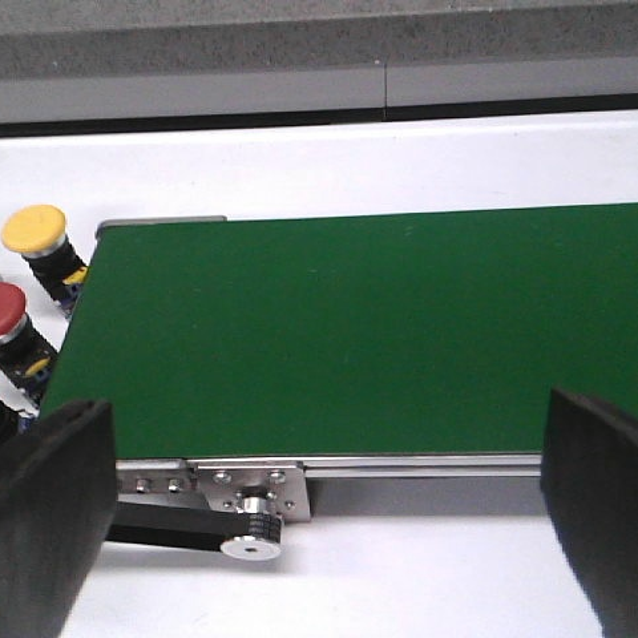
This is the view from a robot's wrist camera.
[INFO] the yellow button seen at (x=33, y=229)_width: 3.6 cm.
[INFO] lens-to-yellow button seen at (x=33, y=229) distance: 38.8 cm.
